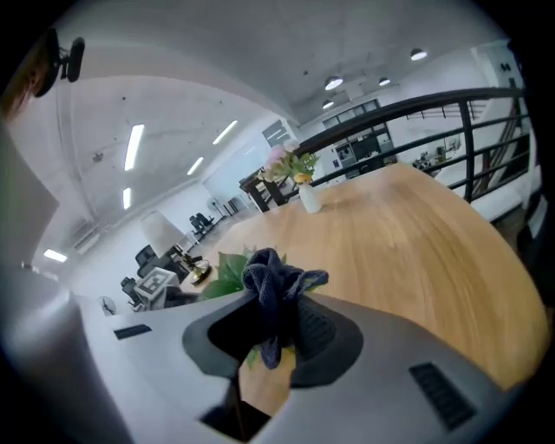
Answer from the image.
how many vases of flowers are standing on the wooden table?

there's one vase of flowers on the table.

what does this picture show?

it shows a gripper holding a dark blue cloth by a wooden table in a bright, open office-like space.

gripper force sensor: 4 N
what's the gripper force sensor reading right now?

the gripper force sensor reads 4 N.

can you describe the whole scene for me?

a gripper is holding a bunched-up dark cloth near a wooden table, with some green leaves just behind it. a white vase of flowers stands further back on the table, next to a dark railing. beyond that is a bright, white-walled room with office chairs and ceiling lights.

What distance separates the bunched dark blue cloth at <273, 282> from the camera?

9.6 cm

